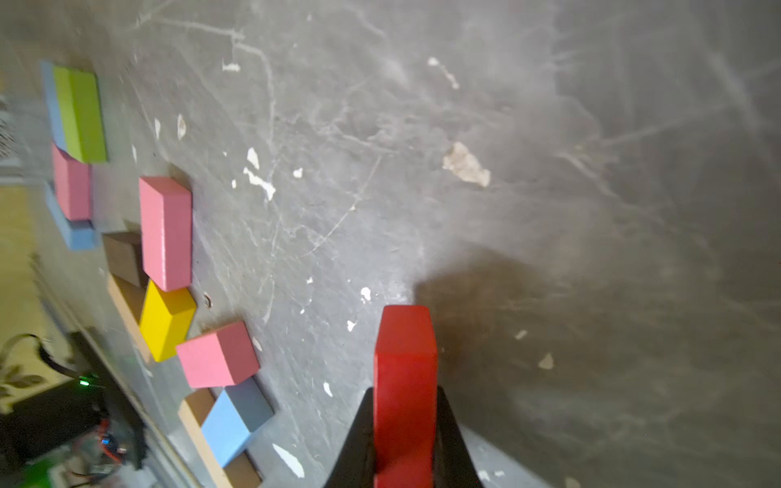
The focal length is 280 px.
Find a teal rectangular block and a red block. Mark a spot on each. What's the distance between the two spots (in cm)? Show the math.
Teal rectangular block: at (240, 412), depth ≈ 15.1 cm
Red block: at (405, 351), depth ≈ 6.4 cm
Offset in the image plane ≈ 10.9 cm
Depth offset = 15.1 - 6.4 = 8.7 cm
Distance = √(offset in the image plane² + depth offset²) = √(10.9² + 8.7²) = 13.9 cm
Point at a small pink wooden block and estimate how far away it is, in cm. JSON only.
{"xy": [71, 171], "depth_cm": 23.2}
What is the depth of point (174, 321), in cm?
17.7
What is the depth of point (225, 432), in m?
0.164
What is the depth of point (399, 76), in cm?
8.8
